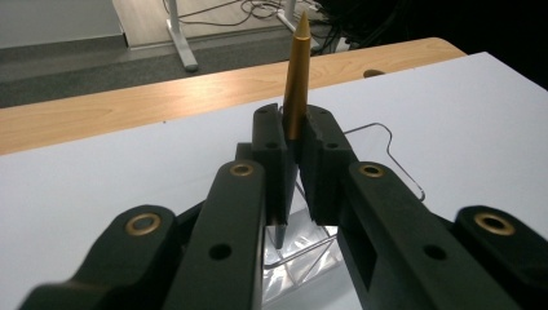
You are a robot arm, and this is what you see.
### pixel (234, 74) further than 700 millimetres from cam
no

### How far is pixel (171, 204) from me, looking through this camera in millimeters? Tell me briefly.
About 254 millimetres.

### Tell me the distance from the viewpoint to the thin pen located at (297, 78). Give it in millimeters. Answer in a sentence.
I'd estimate 96 millimetres.

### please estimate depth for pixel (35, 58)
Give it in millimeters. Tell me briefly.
About 1336 millimetres from the camera.

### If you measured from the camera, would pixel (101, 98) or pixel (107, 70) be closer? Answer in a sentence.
Pixel (101, 98) is the nearer one.

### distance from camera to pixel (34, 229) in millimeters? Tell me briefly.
Roughly 224 millimetres.

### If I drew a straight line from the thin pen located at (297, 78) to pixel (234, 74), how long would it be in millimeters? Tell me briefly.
Roughly 350 millimetres in a straight line.

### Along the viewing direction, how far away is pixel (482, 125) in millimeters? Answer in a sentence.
It's about 387 millimetres away.

